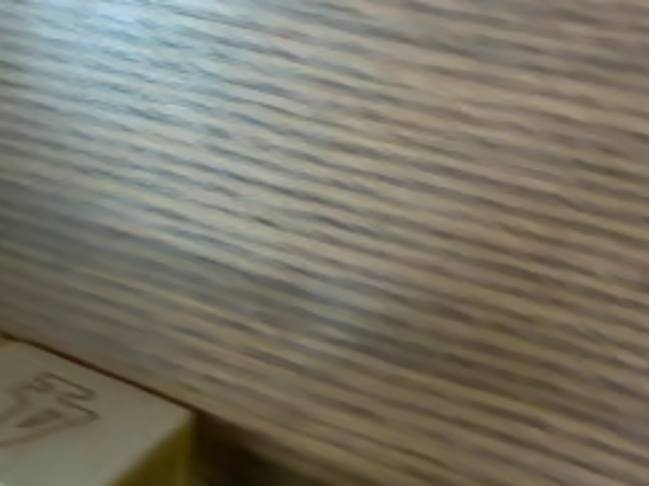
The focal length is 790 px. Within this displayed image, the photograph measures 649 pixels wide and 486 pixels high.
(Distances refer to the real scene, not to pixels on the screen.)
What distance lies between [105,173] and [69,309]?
0.02 m

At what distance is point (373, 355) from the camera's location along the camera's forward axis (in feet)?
0.31

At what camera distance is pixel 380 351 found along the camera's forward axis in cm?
9.3

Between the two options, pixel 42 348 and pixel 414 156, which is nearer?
pixel 414 156

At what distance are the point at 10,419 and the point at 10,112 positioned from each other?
4.0cm

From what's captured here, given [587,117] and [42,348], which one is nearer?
[587,117]

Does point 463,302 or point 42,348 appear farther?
point 42,348

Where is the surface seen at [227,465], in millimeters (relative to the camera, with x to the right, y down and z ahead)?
(-13, 29, 103)

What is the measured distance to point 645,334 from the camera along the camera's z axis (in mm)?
84

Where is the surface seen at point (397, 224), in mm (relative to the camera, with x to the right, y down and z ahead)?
(8, -2, 89)

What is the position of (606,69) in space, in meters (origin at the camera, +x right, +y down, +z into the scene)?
(0.027, -0.017, 0.079)

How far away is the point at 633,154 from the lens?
0.263 ft

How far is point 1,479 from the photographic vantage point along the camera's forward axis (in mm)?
79

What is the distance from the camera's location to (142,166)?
97mm

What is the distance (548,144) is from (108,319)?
59mm

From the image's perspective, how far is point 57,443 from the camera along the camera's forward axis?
0.09 m

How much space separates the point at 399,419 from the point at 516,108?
0.04 m

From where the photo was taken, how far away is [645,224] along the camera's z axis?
81 mm

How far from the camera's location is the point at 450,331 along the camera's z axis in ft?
0.29
